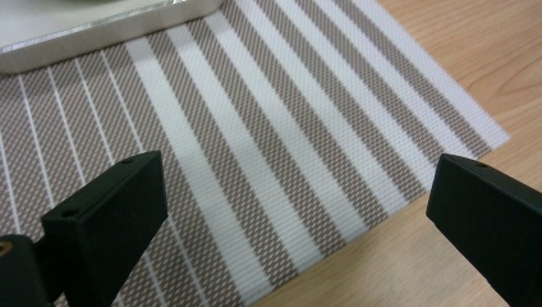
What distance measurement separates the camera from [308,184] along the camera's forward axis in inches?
4.74

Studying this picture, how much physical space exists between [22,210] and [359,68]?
6.58 inches

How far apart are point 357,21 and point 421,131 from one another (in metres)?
0.079

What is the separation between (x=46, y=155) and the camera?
11.7cm

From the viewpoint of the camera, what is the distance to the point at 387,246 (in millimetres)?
112

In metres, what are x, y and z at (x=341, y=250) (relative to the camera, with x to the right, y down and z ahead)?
(0.029, 0.039, 0.110)

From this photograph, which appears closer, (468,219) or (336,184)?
(468,219)

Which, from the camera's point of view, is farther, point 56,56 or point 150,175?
point 56,56

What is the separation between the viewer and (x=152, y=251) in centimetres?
10.4

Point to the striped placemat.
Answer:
(269, 128)

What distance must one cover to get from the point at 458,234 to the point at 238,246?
0.240ft

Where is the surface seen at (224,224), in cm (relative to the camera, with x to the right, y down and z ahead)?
(-1.8, 2.8, 11.0)

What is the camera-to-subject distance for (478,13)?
0.180m

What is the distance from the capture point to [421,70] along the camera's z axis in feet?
0.506

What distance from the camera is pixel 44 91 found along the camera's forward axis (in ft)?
0.427

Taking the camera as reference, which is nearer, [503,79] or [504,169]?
[504,169]

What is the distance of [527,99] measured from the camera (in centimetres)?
15.2

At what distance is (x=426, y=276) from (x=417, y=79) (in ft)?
0.331
